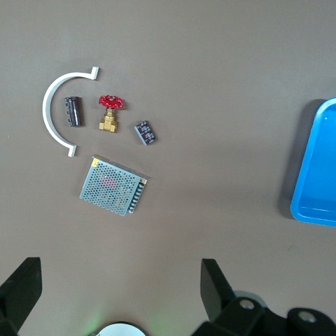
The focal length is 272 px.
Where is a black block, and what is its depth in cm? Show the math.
Location: (145, 132)
Edge pixels: (140, 123), (151, 142)
Apparent size = √((151 − 140)² + (142 − 123)²) = 22 px
Actual size ≈ 4.7 cm
Depth = focal length × actual size ÷ apparent size = 272 × 4.7 ÷ 22 = 58.1 cm
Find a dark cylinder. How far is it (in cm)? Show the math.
Location: (72, 111)
Edge pixels: (72, 96), (74, 126)
Apparent size = √((74 − 72)² + (126 − 96)²) = 30 px
Actual size ≈ 6.1 cm
Depth = focal length × actual size ÷ apparent size = 272 × 6.1 ÷ 30 = 55.3 cm
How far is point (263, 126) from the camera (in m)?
0.577
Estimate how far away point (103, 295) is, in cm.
69.8
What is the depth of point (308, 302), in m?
0.659
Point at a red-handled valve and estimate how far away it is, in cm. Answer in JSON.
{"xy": [110, 112], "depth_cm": 57.1}
